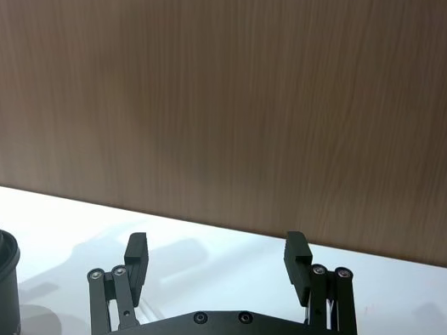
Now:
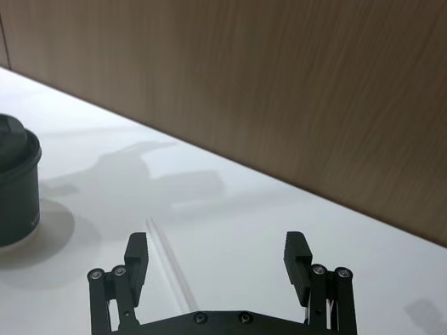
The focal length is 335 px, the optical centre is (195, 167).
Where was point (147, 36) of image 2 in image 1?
[105, 122]
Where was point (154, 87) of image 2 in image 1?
[118, 167]
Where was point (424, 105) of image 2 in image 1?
[368, 138]
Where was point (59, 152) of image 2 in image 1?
[28, 251]
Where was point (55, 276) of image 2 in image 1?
out of view
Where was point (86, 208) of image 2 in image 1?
[70, 304]
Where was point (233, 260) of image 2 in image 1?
hidden
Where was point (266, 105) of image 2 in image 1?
[230, 164]
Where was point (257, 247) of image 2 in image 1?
[257, 305]
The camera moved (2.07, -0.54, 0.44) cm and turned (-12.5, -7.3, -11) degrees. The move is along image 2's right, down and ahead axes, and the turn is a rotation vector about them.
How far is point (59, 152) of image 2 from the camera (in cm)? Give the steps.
Match in image 1: (28, 251)
Lens distortion: small
Without the rotation = (28, 251) rotated by (12.5, 7.3, 11) degrees = (76, 147)
Disparity in x = 76 - 59 = 17 px
Pixels from centre = 76 - 195 = -119 px
Depth = (focal length * move right - pixels from centre * move ahead) / disparity = (335 * 2.07 - (-119) * 0.44) / 17 = (693.45 - (-52.36)) / 17 = 745.81 / 17 = 43.9 cm
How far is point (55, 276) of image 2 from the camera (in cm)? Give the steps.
Match in image 1: out of view, so can't triangulate
Estimated depth: about 29.3 cm
